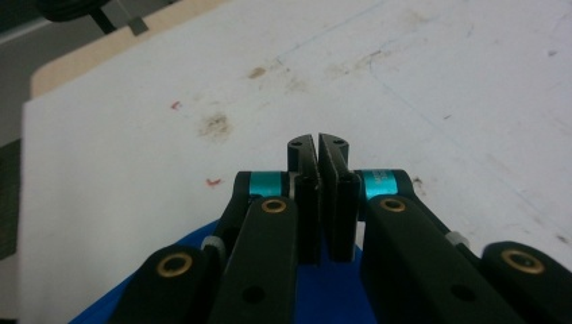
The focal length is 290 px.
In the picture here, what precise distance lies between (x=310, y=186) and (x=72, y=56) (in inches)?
17.32

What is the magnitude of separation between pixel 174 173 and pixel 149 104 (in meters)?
0.091

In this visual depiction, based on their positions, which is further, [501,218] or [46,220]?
[46,220]

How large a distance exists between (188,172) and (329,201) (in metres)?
0.156

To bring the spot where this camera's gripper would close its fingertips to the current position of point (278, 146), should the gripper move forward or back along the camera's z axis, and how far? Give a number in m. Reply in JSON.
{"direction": "forward", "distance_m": 0.106}

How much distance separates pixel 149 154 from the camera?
239 millimetres

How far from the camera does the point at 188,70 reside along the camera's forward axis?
292 millimetres

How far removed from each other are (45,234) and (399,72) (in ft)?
0.982

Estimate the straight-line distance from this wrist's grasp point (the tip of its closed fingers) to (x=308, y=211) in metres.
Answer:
0.025

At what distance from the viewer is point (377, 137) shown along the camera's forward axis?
0.207 meters

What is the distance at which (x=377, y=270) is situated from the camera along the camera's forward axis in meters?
0.071

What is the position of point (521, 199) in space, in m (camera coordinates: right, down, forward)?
(0.135, 0.021, 0.166)

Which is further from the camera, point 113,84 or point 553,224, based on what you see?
point 113,84

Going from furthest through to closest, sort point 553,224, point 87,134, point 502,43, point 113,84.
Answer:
point 113,84 → point 87,134 → point 502,43 → point 553,224

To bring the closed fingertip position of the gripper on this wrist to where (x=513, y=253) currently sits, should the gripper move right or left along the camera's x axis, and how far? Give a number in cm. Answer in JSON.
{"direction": "right", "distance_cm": 3.7}

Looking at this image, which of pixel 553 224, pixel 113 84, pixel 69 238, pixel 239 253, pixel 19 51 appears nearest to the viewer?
pixel 239 253

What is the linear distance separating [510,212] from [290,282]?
168 mm

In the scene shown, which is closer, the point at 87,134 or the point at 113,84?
the point at 87,134

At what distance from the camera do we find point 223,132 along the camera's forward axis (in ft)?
0.776

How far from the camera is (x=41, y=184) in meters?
0.244

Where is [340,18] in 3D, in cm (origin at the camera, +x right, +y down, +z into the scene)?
(5.5, -14.4, 29.3)

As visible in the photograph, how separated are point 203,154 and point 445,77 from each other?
0.197 m

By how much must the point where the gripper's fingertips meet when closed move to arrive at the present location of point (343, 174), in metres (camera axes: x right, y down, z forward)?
(0.008, -0.003, -0.025)

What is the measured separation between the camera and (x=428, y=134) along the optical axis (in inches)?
7.91

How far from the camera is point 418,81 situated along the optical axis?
22.9 cm

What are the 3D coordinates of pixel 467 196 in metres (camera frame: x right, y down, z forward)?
(0.108, 0.021, 0.172)

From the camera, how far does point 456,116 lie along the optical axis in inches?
8.04
